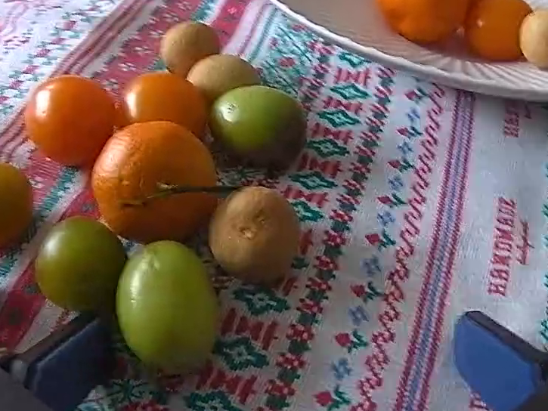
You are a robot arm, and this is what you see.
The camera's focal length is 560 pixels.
Which edge of the image, left or right, should be trimmed inward to remove the small brown round fruit near column 255, row 225 while keeping the green fruit near column 167, row 307?
right
If I crop a thin strip at a time from the right side, which of the green fruit near column 167, row 307 or the small brown round fruit near column 255, row 225 stays in the picture longer?
the green fruit
